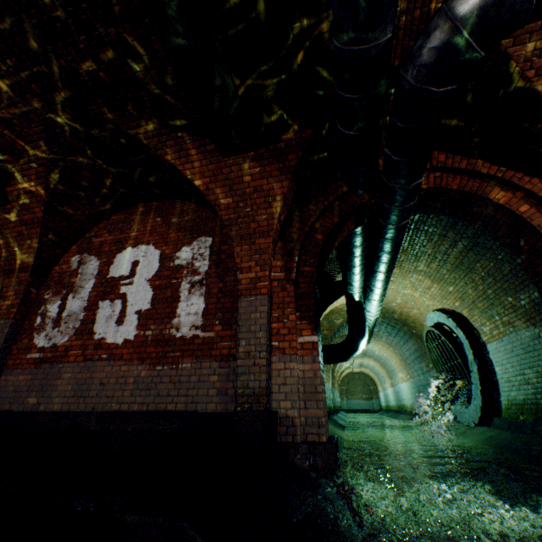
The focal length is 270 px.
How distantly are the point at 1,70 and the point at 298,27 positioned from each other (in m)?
3.95

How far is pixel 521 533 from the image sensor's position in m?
2.29

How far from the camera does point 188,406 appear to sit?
12.5 feet

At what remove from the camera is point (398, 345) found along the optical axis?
50.2 feet

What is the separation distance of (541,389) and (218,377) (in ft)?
19.9

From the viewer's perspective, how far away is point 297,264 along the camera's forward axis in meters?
4.33

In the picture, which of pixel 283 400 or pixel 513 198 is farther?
pixel 513 198

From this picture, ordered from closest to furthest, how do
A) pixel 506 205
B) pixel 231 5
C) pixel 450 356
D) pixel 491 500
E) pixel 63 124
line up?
pixel 231 5 < pixel 491 500 < pixel 506 205 < pixel 63 124 < pixel 450 356

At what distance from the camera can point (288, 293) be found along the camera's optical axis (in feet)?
13.4

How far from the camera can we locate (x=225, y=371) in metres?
3.91

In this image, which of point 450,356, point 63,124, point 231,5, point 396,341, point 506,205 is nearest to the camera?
point 231,5

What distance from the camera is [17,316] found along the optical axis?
5.22m

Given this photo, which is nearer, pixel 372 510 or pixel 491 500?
pixel 372 510

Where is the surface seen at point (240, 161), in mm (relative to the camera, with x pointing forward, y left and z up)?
(4289, 476, 1736)

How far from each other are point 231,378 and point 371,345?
17.6 m

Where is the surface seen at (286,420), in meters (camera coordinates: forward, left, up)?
(3.35, -0.19, -1.85)

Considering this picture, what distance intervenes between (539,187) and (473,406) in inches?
246

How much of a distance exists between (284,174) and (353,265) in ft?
12.2

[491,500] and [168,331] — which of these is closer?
[491,500]

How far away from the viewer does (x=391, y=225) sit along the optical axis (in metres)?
4.91

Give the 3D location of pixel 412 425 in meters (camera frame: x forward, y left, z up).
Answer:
(12.26, -6.38, -6.99)

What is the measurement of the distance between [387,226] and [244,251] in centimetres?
270

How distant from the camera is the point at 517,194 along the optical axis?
397 cm
